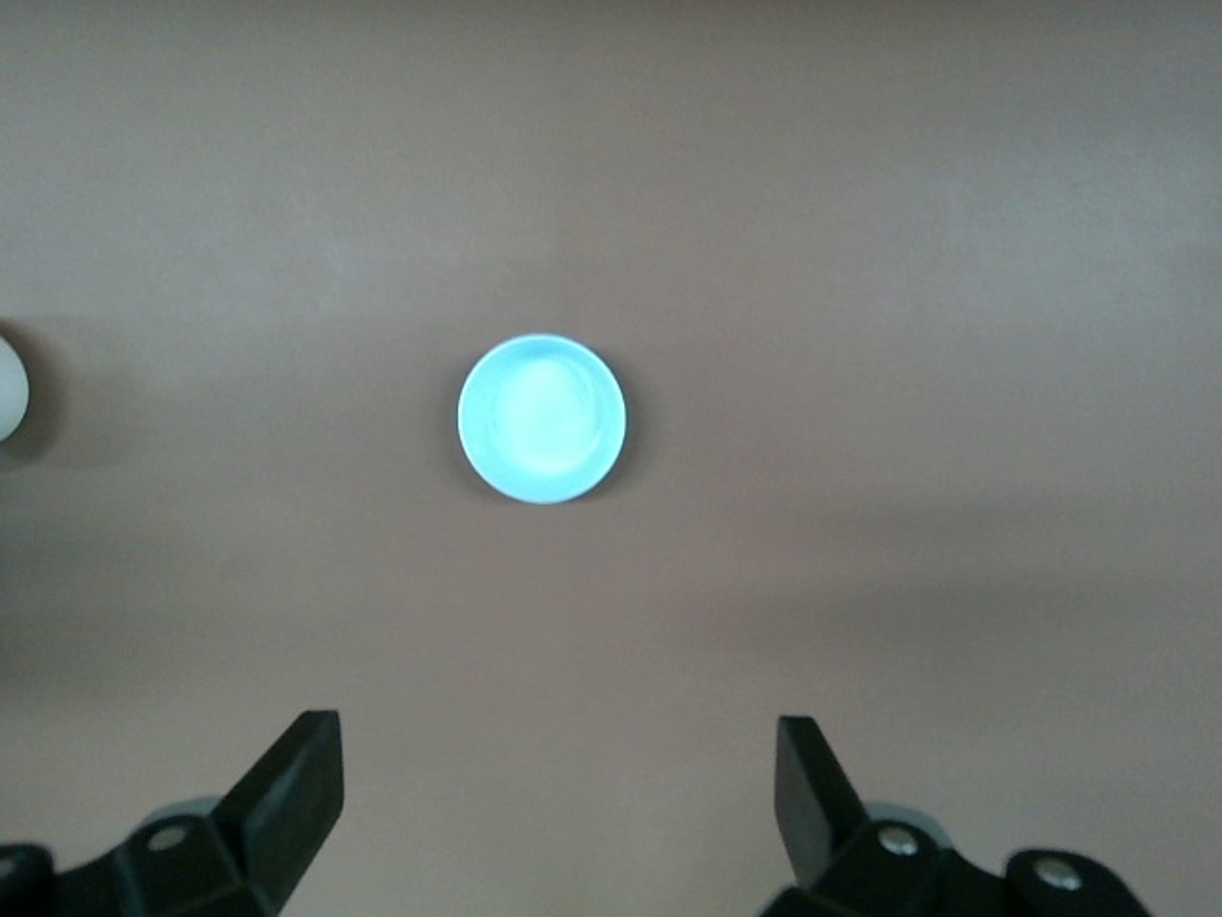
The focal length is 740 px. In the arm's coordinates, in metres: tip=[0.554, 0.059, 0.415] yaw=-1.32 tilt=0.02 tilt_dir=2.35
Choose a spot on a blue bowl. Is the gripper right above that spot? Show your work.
Blue bowl: pixel (541, 402)
Where the gripper would land: (604, 479)
Offset right in the image ≈ -0.048 m
Offset up in the image ≈ 0.055 m
Image right, in the arm's axes = (cos(yaw), sin(yaw)) = (cos(-1.32), sin(-1.32)) = (0.248, -0.969)
Image up, in the arm's axes = (-sin(yaw), cos(yaw)) = (0.969, 0.248)
Move = offset right × image right + offset up × image up = -0.048 × (0.248, -0.969) + 0.055 × (0.969, 0.248) = (0.041, 0.060) m
Target = tip + move = (0.554, 0.059) + (0.041, 0.060) = (0.595, 0.119) m
Distance to move = √(0.041² + 0.060²) = 0.073 m
Lined up (within 0.02 m)? 0.073 ≥ 0.02, so no
